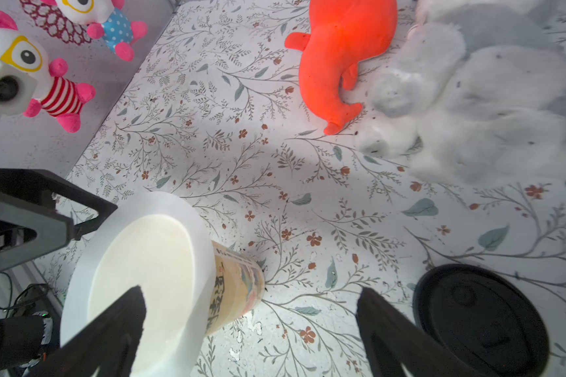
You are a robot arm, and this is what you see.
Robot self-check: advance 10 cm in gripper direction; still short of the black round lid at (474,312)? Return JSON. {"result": false}
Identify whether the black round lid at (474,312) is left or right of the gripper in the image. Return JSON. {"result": "right"}
